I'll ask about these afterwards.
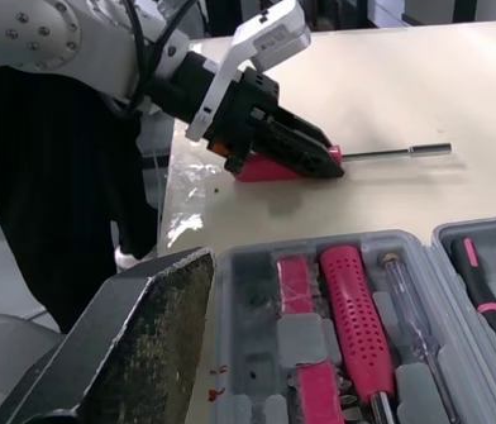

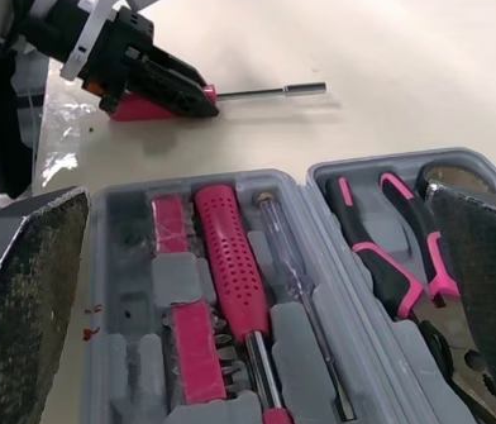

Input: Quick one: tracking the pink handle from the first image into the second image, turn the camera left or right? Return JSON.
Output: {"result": "left"}
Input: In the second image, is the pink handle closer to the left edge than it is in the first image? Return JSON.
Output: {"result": "yes"}
